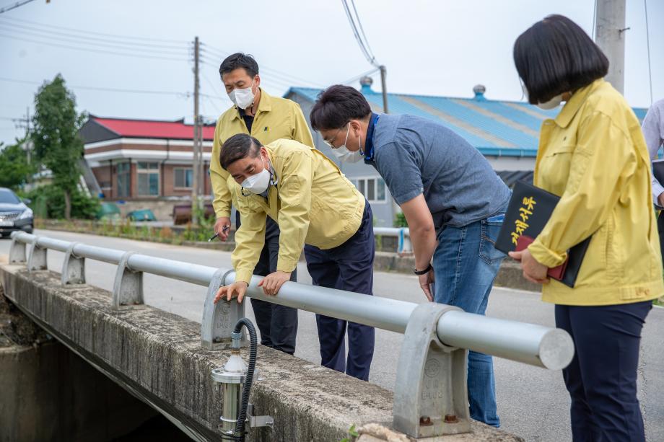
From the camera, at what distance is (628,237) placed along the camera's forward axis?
2.19m

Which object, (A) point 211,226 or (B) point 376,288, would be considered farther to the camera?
(A) point 211,226

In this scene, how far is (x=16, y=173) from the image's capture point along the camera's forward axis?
45062 millimetres

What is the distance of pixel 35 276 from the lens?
25.0ft

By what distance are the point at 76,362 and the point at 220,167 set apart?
4.25 metres

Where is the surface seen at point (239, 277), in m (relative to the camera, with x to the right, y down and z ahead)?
(-0.50, 0.31, 3.74)

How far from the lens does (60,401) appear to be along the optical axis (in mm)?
7715

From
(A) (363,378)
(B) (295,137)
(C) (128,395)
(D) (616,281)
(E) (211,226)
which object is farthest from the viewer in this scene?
(E) (211,226)

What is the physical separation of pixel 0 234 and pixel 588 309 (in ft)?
67.9

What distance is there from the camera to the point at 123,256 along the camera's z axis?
5.45 m

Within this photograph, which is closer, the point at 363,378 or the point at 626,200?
the point at 626,200

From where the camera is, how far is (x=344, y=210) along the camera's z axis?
385cm

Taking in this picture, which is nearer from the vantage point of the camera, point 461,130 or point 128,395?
point 128,395

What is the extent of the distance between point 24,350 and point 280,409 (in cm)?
579

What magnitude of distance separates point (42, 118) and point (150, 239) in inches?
647

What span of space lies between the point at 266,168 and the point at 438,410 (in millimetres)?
1644

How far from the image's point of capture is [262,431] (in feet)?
10.0

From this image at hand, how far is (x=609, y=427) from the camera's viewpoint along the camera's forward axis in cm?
228

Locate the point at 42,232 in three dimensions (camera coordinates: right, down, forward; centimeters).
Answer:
(-1183, 47, 2816)

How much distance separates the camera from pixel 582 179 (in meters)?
2.14

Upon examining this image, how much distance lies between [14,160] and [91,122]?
6323 millimetres

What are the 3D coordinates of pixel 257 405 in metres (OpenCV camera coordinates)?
(-0.34, 0.83, 3.10)

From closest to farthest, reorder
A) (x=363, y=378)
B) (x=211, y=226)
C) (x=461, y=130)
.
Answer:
1. (x=363, y=378)
2. (x=211, y=226)
3. (x=461, y=130)
